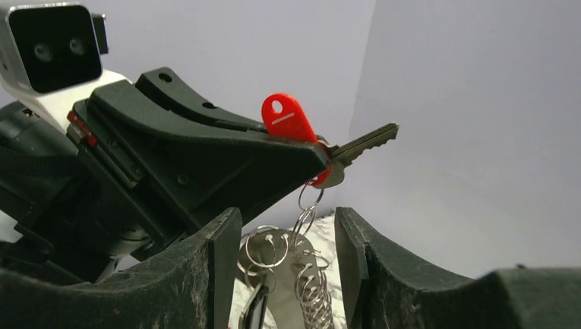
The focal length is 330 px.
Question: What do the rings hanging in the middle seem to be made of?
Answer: They seem to be made of shiny metal.

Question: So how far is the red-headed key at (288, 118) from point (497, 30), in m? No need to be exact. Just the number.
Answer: 0.63

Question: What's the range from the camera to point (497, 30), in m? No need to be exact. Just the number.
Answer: 0.60

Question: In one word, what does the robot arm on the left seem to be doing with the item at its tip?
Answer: Holding

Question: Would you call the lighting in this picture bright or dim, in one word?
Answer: Dim

